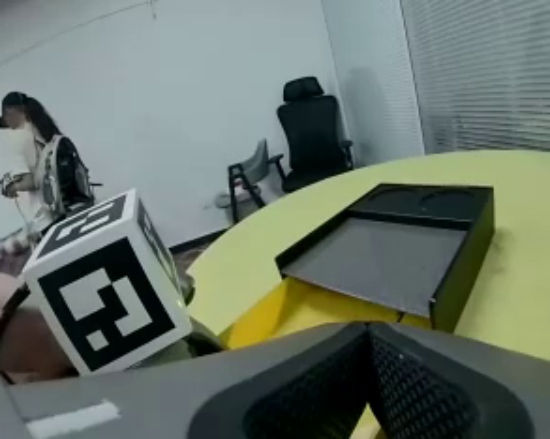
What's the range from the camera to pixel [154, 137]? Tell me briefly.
The range from the camera to pixel [154, 137] is 243.9 centimeters.
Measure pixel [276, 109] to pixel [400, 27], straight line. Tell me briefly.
Measured point to point, pixel [276, 109] and pixel [400, 27] are 144.1 centimeters apart.
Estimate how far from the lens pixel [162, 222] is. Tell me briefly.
The camera is separated from pixel [162, 222] by 268.4 centimeters.
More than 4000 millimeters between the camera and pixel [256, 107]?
no
